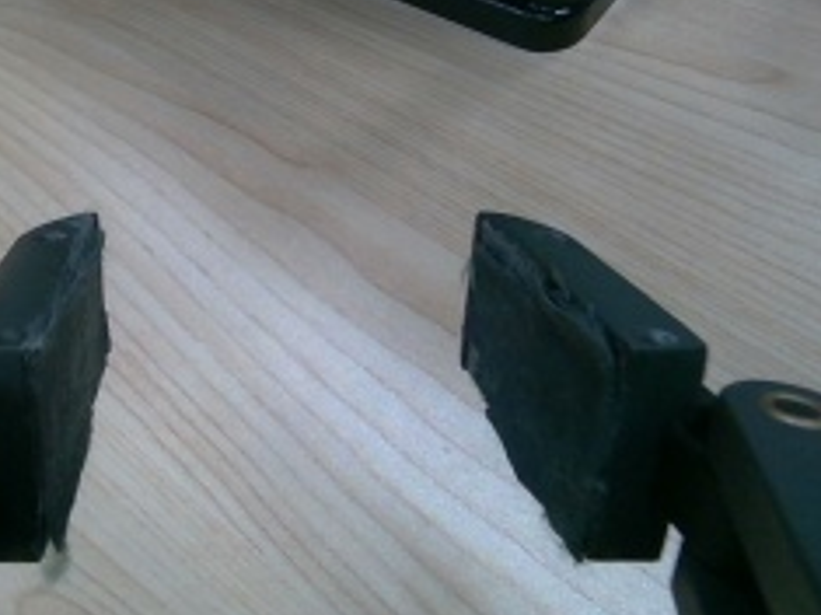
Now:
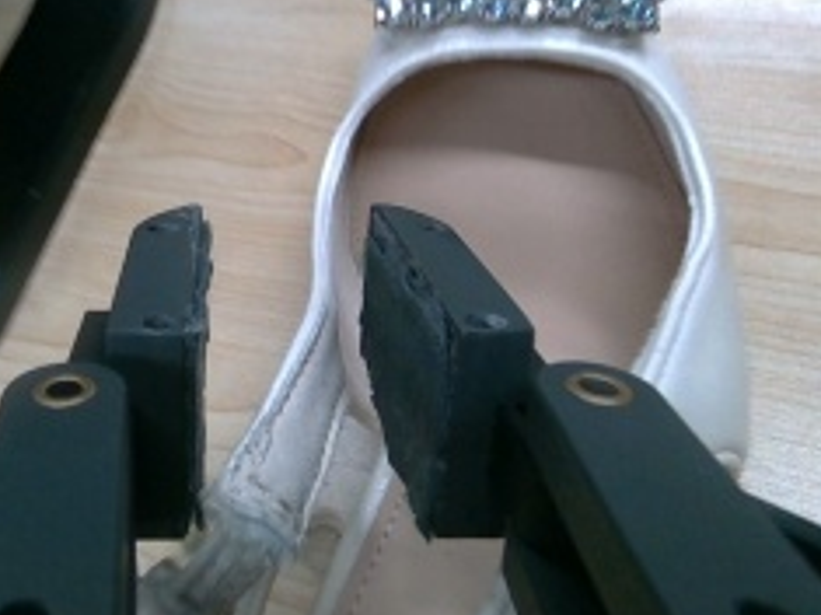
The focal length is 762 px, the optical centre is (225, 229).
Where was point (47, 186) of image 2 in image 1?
out of view
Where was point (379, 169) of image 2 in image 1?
out of view
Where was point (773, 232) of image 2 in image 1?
out of view
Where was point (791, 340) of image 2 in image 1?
out of view
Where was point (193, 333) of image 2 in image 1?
on the gripper
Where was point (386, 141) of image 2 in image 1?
out of view
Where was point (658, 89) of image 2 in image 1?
out of view
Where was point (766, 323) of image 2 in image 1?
out of view
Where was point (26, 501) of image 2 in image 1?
on the gripper
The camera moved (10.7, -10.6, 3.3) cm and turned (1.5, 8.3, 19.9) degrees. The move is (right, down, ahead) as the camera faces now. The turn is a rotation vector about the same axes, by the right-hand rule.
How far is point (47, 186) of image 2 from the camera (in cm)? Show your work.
Match in image 1: out of view, so can't triangulate
Depth: about 21.1 cm
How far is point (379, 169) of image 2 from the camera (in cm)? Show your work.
Match in image 1: out of view, so can't triangulate
Depth: about 16.5 cm
